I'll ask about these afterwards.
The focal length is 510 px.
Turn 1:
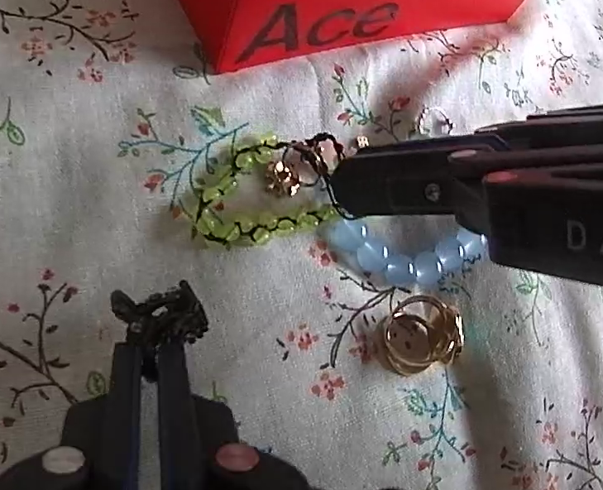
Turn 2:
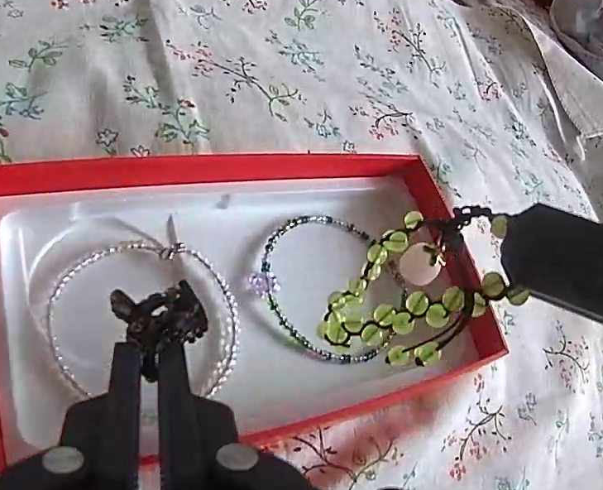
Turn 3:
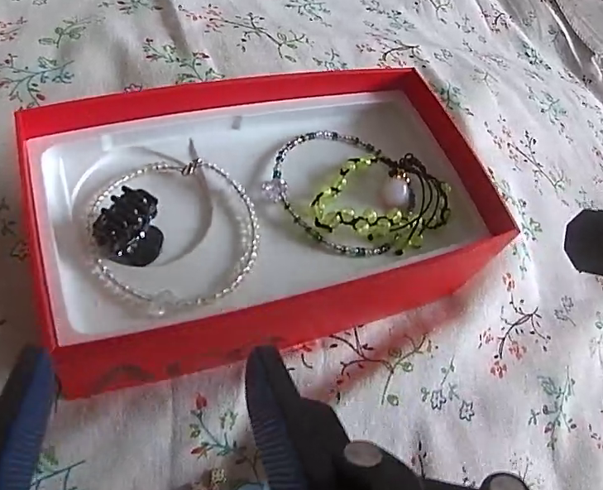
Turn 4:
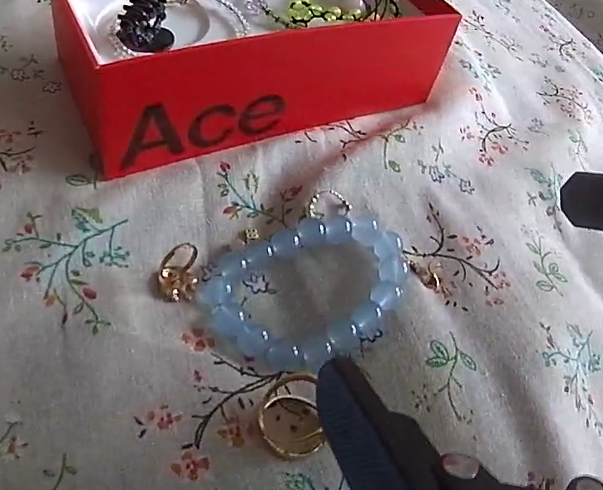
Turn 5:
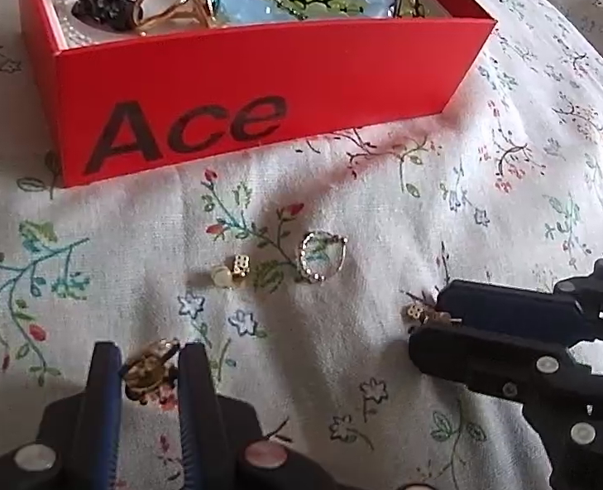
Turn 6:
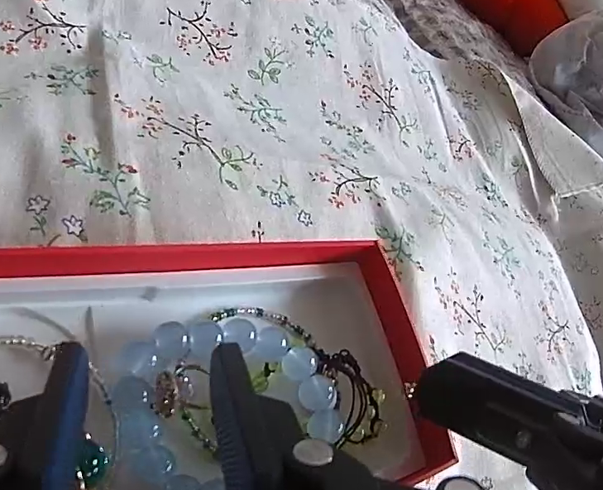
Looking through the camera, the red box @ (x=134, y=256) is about 0.147 metres away.
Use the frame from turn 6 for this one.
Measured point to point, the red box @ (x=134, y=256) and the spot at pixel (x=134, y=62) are 0.185 metres apart.
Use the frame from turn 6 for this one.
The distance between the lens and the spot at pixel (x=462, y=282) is 0.329 metres.
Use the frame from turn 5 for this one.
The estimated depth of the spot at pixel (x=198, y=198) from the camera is 0.161 metres.
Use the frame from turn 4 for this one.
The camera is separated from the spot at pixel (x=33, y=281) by 0.155 metres.
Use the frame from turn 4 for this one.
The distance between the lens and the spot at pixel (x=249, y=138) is 0.217 metres.
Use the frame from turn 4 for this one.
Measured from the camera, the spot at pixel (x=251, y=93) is 0.195 metres away.
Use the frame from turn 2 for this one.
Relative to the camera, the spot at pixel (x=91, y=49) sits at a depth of 0.242 metres.
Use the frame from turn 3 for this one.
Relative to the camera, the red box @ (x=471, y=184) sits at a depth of 0.212 metres.
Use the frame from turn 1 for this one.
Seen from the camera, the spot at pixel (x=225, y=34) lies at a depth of 0.159 metres.
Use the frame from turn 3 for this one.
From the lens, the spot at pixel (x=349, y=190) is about 0.200 metres away.
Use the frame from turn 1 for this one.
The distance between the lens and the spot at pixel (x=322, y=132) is 0.187 metres.
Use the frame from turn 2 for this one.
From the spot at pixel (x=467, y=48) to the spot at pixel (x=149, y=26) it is 0.327 metres.
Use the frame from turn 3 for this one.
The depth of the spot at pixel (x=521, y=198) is 0.305 metres.
